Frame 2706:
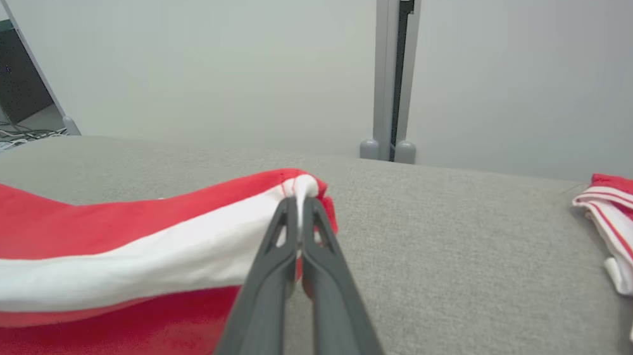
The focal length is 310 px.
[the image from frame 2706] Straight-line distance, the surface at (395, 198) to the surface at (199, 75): 58.2 centimeters.
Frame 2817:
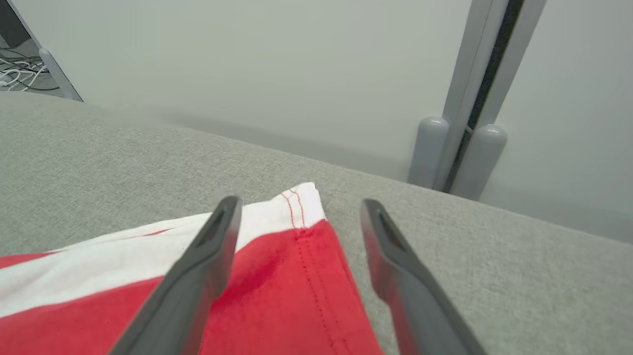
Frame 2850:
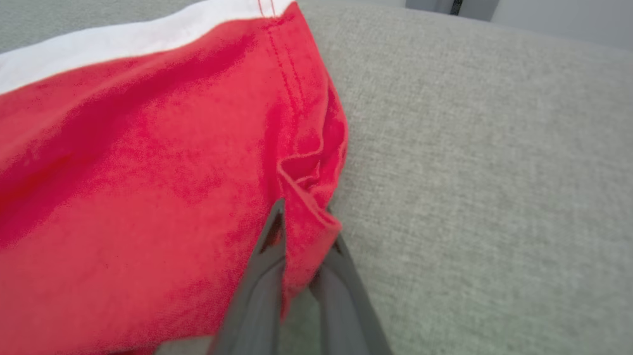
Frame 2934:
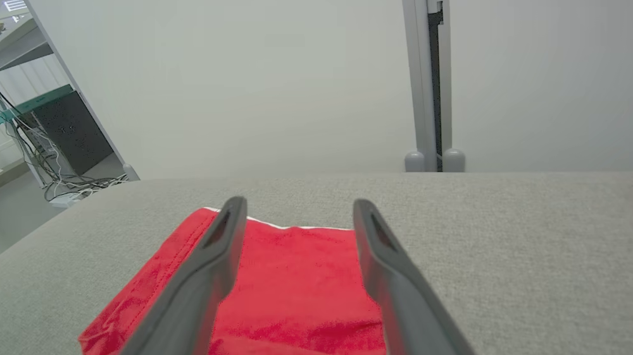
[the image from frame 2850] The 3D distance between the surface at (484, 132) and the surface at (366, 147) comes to 5.4 centimeters.
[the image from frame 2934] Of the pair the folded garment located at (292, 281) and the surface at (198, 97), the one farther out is the surface at (198, 97).
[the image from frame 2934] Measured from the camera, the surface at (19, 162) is 191.9 centimeters away.
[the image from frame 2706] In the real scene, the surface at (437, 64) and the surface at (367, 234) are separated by 40.3 centimeters, point to point.
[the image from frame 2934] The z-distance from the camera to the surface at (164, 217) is 39.1 centimeters.
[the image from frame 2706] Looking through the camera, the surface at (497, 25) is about 47.4 centimeters away.
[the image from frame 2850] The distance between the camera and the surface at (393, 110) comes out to 14.5 centimeters.
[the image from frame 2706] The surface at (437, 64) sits 53.1 centimeters from the camera.
